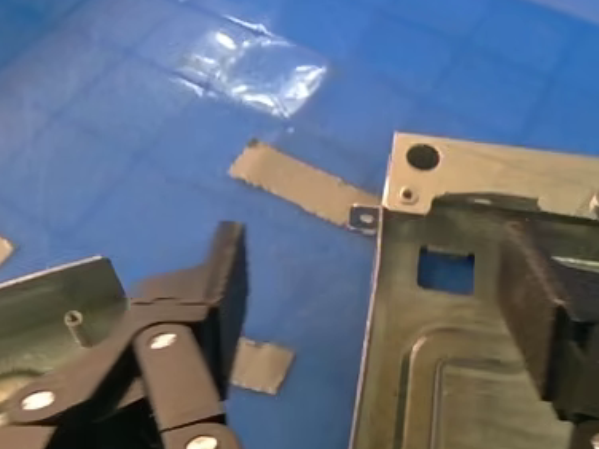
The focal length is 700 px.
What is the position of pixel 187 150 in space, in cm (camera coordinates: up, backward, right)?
(2.8, -26.6, -4.2)

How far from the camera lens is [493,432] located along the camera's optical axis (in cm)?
19.8

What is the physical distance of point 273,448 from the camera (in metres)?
0.206

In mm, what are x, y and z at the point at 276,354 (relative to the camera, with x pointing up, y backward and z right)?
(-41, -221, -7)

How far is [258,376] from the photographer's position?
0.217 meters

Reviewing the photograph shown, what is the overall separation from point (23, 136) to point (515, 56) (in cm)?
20.1

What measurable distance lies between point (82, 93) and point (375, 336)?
0.155 metres

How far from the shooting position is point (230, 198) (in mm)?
254

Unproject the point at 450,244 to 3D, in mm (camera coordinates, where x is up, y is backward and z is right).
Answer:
(-7, -229, 50)

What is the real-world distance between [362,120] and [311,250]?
63mm

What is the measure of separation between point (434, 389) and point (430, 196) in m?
0.058

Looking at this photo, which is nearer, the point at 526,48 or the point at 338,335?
the point at 338,335

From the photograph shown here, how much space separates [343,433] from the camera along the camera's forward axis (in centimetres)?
20.7

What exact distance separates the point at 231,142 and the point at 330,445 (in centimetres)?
12.0

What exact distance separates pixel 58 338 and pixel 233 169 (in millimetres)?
90

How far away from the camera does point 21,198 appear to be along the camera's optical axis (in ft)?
0.835

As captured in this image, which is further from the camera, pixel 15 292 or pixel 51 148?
pixel 51 148

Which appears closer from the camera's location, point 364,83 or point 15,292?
point 15,292

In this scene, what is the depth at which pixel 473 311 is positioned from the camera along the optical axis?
221 mm

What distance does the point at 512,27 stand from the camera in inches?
11.83

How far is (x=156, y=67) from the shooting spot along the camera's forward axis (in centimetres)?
28.9
